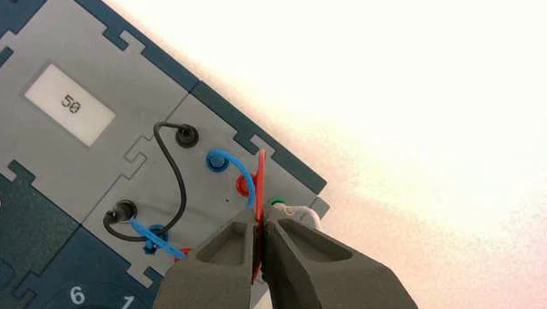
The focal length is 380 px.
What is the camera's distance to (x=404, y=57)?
35.1 centimetres

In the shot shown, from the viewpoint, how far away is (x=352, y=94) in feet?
1.11

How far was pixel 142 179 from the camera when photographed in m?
0.22

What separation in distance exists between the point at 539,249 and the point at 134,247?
1.193 ft

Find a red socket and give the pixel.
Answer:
(243, 188)

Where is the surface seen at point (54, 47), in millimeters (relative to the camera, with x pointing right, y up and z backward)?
(-133, 65, -214)

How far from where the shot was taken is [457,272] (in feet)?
1.17

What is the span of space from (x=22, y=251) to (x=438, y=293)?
0.33m

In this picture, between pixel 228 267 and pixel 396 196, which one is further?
pixel 396 196

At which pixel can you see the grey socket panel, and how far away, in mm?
[215, 132], 229 mm

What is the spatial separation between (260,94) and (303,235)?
225 millimetres

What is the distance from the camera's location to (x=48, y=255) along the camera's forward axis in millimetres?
209

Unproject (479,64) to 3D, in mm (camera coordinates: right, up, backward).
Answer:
(189, 84, -366)

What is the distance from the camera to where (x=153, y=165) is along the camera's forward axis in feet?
0.73

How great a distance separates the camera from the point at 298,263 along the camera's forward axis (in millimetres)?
88

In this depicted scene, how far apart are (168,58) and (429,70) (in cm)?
24.3

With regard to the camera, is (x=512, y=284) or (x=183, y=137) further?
(x=512, y=284)

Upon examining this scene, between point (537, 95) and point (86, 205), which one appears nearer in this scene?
point (86, 205)

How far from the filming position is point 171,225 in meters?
0.22
